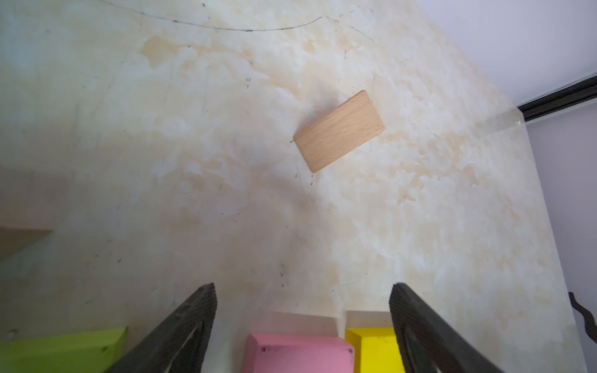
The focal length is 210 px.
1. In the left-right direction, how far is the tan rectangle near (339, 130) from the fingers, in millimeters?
right 27
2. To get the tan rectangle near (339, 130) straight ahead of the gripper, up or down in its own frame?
up
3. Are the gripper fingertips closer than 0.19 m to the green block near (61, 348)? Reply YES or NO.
YES.
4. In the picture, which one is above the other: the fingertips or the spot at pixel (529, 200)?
The spot at pixel (529, 200).
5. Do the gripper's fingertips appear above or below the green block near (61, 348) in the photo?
Above.
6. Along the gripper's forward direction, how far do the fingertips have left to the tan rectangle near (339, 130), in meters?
0.079
